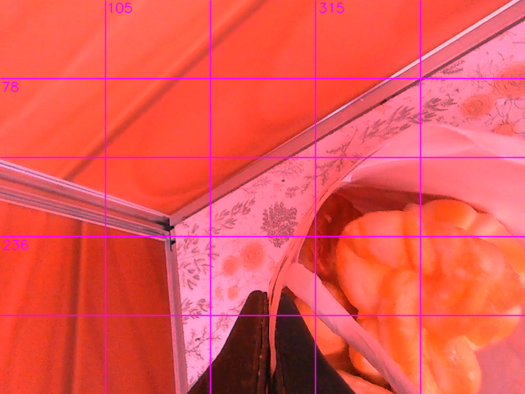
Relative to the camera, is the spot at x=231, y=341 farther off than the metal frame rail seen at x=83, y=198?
Nope.
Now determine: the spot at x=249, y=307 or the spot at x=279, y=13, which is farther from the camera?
The spot at x=279, y=13, by depth.
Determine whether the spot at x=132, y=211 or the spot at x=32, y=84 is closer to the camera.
Pretty sure it's the spot at x=32, y=84.
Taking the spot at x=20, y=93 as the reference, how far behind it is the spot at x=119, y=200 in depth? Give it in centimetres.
Around 20.0 centimeters deeper.
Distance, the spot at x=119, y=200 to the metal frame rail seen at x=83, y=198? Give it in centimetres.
I get 5.8 centimeters.
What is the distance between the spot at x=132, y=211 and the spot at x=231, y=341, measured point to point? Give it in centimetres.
approx 54.1 centimeters
